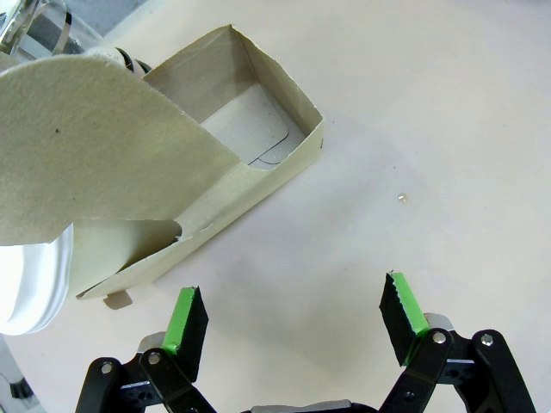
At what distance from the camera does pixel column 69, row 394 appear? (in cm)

Approximately 26.5 cm

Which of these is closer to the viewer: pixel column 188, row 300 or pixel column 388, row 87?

Pixel column 188, row 300

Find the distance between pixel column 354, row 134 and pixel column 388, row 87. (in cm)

Approximately 5.3 cm

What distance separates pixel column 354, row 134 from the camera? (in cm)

Approximately 23.7 cm

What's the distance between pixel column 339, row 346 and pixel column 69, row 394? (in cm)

Approximately 31.6 cm

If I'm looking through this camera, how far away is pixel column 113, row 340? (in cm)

Approximately 25.8 cm

